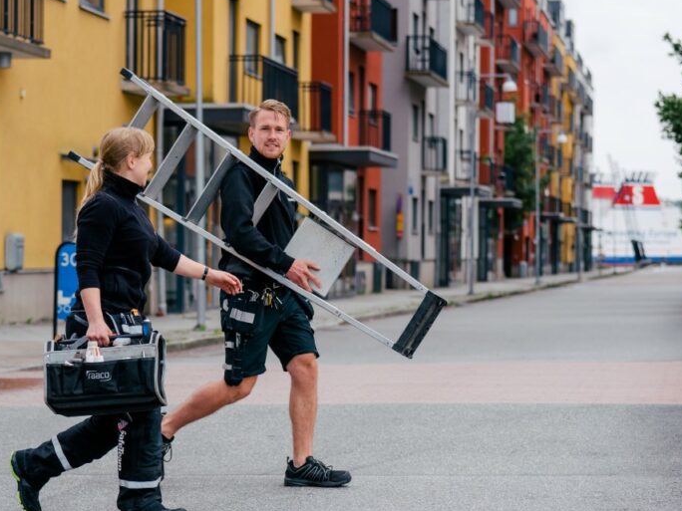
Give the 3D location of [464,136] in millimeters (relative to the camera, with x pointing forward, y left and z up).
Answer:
(65860, -4970, 4800)

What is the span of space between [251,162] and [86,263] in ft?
4.13

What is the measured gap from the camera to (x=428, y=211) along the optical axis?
5762cm

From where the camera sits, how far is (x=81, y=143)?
26.2m

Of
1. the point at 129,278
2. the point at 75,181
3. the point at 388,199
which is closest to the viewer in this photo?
the point at 129,278

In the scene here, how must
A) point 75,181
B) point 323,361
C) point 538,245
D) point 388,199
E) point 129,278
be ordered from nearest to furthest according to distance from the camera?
point 129,278, point 323,361, point 75,181, point 388,199, point 538,245

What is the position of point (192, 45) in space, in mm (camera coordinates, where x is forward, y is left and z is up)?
(30543, 2801, 3988)

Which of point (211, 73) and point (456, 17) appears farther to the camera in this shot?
point (456, 17)

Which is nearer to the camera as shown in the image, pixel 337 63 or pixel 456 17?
pixel 337 63

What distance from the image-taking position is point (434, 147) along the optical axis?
57004mm

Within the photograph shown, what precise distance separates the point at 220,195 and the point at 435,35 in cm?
5272

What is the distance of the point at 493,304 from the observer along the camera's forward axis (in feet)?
136

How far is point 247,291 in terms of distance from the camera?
7800 mm

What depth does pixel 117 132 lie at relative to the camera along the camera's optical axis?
22.9 ft

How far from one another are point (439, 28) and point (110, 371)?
55354 mm

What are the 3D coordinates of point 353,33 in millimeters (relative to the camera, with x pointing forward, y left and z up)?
(43605, -336, 5983)

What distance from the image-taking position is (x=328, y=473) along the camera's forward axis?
818cm

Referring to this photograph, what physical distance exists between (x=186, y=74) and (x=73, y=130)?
200 inches

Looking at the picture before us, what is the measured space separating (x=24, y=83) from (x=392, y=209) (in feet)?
93.8

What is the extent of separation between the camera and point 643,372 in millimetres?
16140

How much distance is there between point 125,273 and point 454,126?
56.0m

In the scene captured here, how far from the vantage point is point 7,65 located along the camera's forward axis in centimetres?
2256

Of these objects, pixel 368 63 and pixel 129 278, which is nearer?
pixel 129 278
